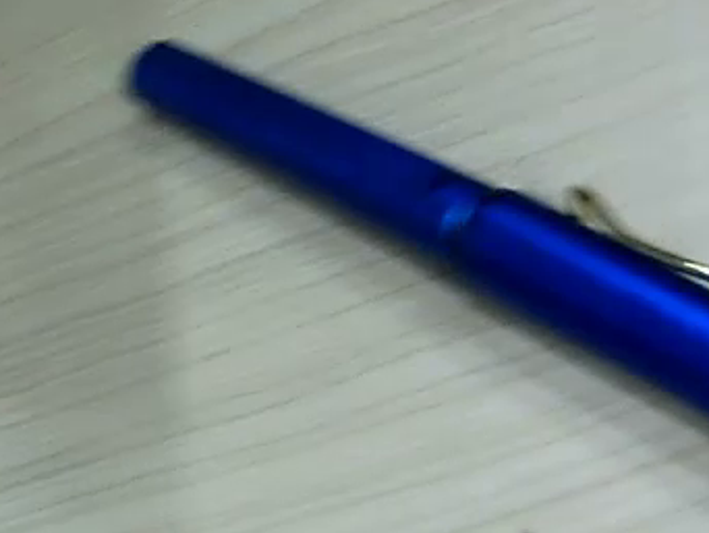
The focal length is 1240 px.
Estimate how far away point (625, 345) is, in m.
0.138
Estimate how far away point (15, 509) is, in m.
0.176
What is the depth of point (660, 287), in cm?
13.8
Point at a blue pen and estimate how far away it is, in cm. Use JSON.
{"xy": [581, 283], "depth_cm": 14.3}
